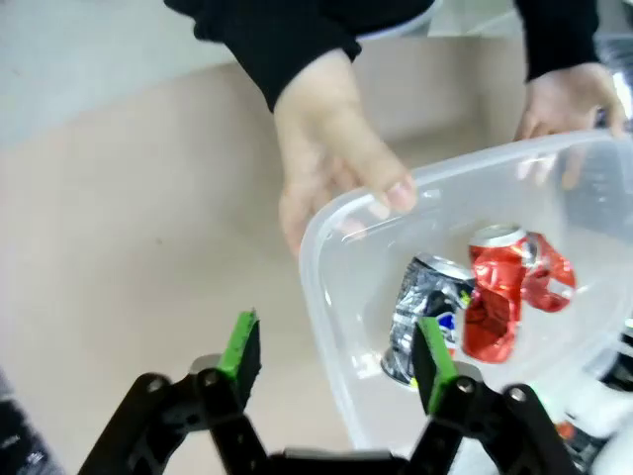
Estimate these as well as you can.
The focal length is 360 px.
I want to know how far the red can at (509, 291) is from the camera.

approximately 27cm

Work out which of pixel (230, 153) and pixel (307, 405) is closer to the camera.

pixel (230, 153)

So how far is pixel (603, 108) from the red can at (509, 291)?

approximately 19cm

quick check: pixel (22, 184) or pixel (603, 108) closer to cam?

pixel (603, 108)

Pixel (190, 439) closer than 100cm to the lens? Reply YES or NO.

YES

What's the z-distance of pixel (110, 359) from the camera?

approximately 38cm

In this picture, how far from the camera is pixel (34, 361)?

approximately 36cm

